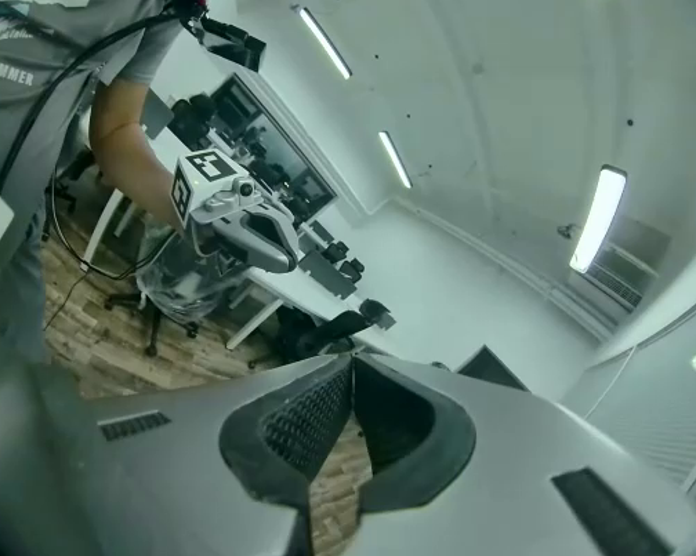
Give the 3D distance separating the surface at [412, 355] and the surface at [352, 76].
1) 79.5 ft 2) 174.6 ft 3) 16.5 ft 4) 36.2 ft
3) 16.5 ft
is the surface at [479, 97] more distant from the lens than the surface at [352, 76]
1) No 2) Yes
1) No
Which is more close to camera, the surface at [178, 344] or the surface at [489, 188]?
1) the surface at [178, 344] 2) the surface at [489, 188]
1) the surface at [178, 344]
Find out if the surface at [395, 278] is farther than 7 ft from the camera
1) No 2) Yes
2) Yes
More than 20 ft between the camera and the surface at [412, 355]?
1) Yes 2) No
2) No
